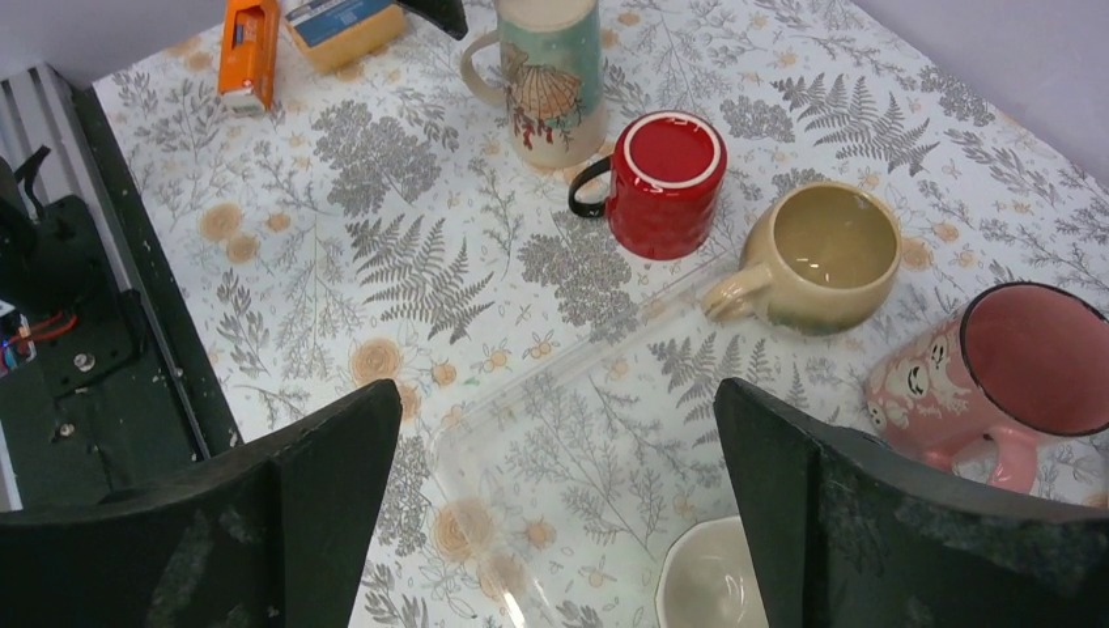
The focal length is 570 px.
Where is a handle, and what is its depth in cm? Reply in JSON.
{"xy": [726, 304], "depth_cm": 37.9}
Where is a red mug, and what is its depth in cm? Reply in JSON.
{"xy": [667, 162], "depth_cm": 40.6}
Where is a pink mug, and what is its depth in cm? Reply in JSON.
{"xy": [1041, 404], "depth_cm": 30.9}
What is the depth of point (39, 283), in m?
0.440
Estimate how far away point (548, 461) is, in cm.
40.9
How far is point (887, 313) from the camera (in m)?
0.439
